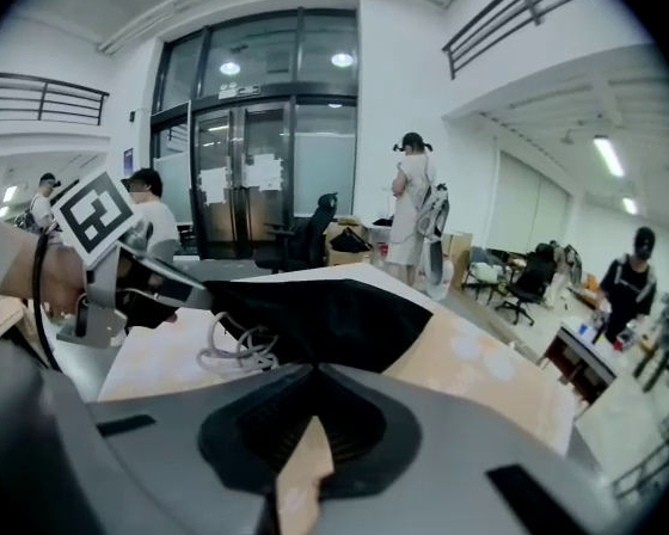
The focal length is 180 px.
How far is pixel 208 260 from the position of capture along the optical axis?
2.590m

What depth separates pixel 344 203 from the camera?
260.9 cm

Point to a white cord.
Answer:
(232, 340)

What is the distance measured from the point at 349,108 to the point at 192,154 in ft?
8.017

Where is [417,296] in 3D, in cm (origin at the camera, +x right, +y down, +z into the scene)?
(22.2, 7.6, 46.0)

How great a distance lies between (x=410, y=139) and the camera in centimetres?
129.7

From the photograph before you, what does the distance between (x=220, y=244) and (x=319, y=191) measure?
1.801 meters

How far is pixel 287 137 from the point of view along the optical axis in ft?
7.132

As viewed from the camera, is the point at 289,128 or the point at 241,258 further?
the point at 241,258

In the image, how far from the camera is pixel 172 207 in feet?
7.481

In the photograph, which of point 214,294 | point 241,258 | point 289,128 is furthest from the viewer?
point 241,258

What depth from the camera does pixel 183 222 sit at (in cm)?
240.0

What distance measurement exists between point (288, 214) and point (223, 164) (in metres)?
1.263

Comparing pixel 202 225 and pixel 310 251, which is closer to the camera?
pixel 310 251

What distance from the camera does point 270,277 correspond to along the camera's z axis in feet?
1.666

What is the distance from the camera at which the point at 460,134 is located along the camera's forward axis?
2051 mm

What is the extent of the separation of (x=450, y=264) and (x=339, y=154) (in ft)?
6.700

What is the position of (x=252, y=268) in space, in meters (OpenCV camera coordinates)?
(-1.173, 0.004, 2.433)
